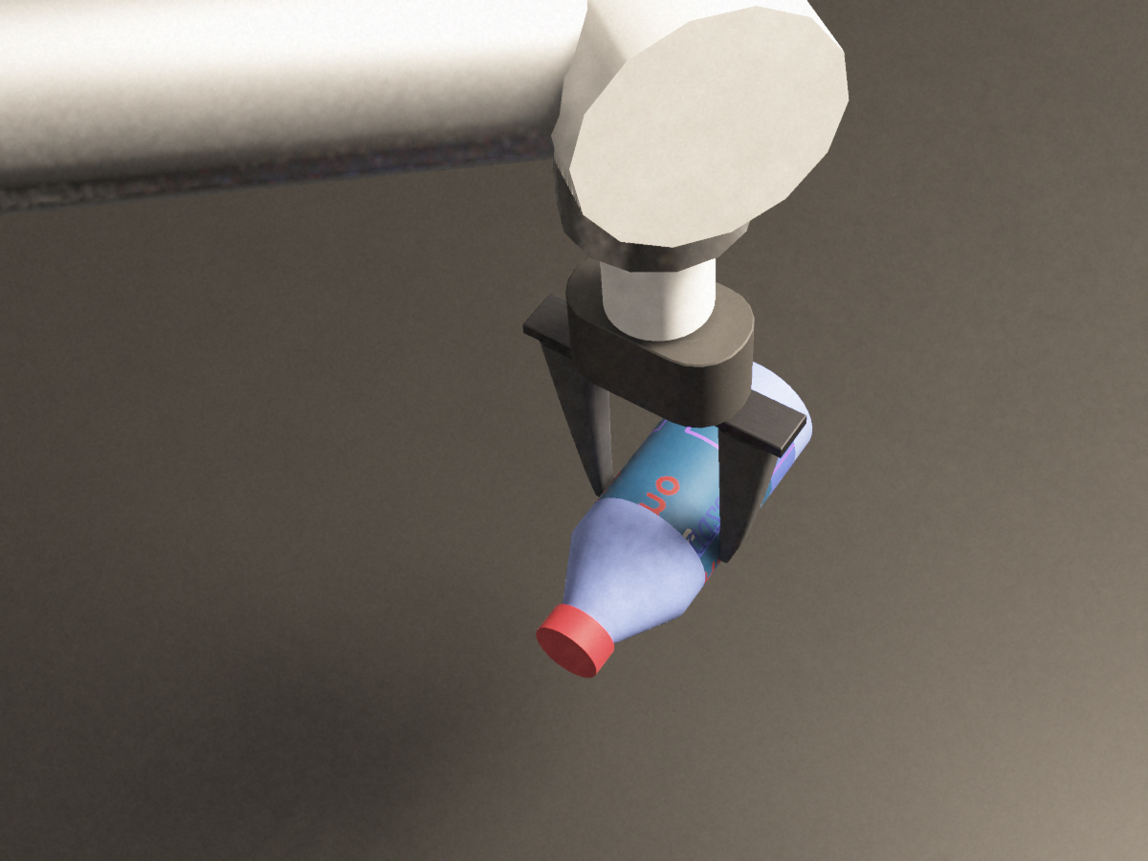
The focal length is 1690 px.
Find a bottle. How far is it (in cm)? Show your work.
Position in the image: (650, 539)
Edges: (590, 508), (696, 592)
Apparent span = √((696 − 590)² + (592 − 508)²) = 135 px
Physical span ≈ 5.6 cm
Distance = focal length × physical span / apparent span = 1690 × 5.6 / 135 = 70.1 cm
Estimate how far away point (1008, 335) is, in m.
1.10
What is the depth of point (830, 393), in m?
1.07
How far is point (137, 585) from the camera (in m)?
0.97
